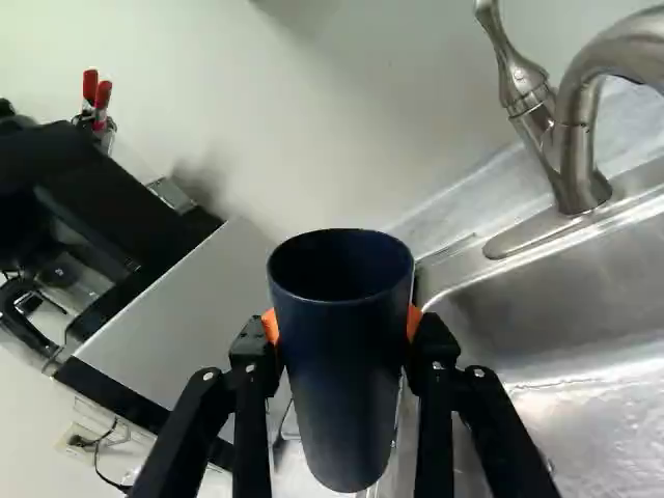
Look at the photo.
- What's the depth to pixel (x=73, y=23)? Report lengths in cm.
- 45.2 centimeters
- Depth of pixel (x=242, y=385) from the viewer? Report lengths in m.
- 0.114 meters
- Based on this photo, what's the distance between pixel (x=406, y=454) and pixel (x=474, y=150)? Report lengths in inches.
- 17.2 inches
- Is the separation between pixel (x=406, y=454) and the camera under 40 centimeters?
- yep
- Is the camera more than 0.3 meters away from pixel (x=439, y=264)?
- yep
